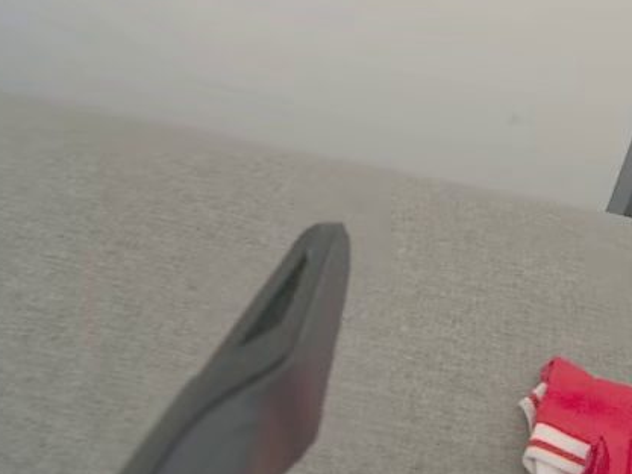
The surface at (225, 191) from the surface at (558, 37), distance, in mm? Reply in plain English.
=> ~294mm
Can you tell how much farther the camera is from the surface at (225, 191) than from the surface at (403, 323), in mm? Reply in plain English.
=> 65mm more distance.
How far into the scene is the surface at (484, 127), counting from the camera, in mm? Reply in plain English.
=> I'd estimate 609mm.
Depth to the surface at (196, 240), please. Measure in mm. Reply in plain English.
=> 374mm.
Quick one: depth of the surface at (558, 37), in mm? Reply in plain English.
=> Somewhere near 544mm.
